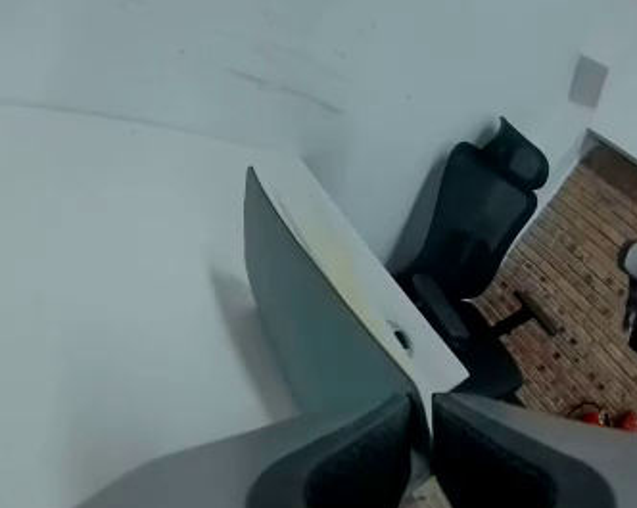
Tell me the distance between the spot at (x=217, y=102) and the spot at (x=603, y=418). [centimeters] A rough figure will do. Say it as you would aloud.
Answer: One hundred eighty-one centimetres.
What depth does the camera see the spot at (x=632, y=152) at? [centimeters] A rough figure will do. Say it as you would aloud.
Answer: Seventy-one centimetres.
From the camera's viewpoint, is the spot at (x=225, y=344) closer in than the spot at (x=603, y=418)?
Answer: Yes.
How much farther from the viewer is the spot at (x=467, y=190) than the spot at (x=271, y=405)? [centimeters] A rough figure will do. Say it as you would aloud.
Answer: Sixty-three centimetres.
